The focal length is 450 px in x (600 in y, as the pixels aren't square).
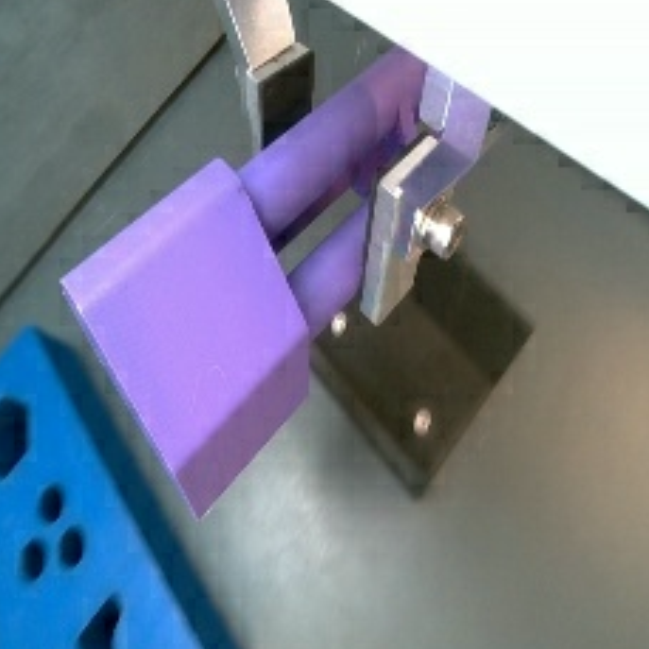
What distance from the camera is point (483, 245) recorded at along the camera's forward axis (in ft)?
1.074

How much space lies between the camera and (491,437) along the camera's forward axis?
0.967ft

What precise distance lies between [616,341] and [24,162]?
1.497 feet

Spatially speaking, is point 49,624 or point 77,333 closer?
point 49,624

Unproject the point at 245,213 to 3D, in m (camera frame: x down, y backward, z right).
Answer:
(-0.021, -0.112, -0.020)

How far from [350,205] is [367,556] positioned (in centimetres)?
19.3

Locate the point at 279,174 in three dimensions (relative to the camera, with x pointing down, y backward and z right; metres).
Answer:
(-0.032, -0.125, -0.013)

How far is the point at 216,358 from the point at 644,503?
0.286 metres

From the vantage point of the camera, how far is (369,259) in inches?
5.11

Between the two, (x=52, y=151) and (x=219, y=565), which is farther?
(x=52, y=151)

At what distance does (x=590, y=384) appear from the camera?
295 millimetres

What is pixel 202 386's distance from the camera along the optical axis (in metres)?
0.104

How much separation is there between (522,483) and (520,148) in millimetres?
185

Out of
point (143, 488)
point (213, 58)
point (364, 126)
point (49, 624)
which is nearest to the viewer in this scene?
point (364, 126)

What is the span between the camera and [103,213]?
37.9cm

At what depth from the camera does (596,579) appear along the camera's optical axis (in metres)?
0.268

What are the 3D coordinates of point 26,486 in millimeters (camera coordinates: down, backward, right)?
(79, -276, -194)

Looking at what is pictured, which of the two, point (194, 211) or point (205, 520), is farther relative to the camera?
point (205, 520)

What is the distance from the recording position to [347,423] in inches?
12.17

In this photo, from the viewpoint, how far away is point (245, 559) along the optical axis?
0.972ft

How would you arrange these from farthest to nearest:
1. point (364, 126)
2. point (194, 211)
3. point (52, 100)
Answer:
point (52, 100), point (364, 126), point (194, 211)

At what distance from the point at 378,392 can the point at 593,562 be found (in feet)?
0.483

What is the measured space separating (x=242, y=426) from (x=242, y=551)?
210 mm
